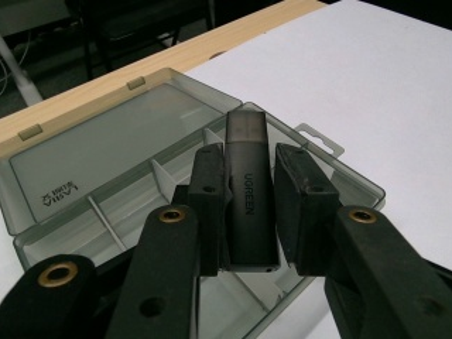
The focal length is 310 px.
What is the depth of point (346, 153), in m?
0.273
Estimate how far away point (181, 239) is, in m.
0.064
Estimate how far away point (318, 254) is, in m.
0.080
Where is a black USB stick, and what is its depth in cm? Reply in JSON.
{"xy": [252, 240], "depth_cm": 8.6}
